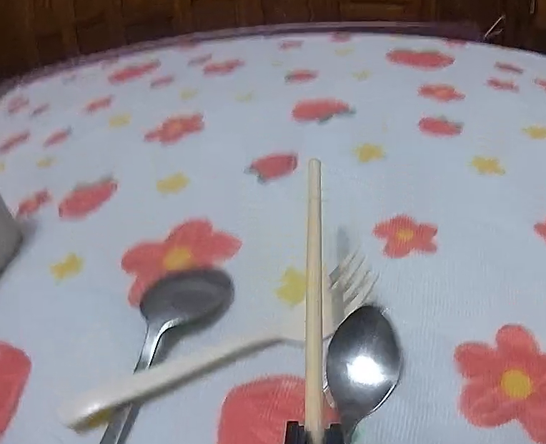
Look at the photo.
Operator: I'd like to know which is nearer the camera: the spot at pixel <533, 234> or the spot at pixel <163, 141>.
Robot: spot at pixel <533, 234>
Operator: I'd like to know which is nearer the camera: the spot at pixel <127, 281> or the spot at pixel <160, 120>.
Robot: spot at pixel <127, 281>
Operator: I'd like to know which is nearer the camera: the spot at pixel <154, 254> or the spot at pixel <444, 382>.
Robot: spot at pixel <444, 382>
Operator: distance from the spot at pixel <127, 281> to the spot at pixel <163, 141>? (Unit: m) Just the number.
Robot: 0.169
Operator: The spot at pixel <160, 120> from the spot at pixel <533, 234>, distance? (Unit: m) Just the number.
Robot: 0.331
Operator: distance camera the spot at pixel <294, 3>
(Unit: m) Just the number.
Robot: 1.148
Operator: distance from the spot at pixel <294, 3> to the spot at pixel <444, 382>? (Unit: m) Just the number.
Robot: 1.212
